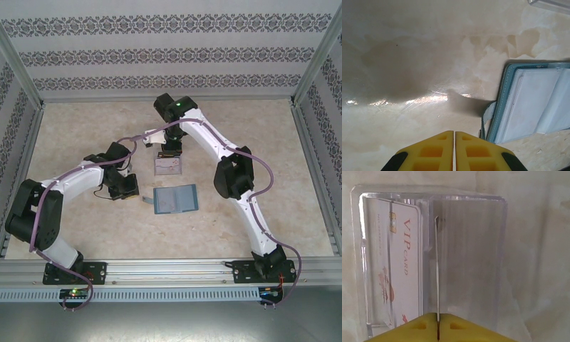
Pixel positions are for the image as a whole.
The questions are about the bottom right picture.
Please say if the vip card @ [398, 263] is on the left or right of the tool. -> Left
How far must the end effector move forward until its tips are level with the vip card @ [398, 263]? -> 0.044 m
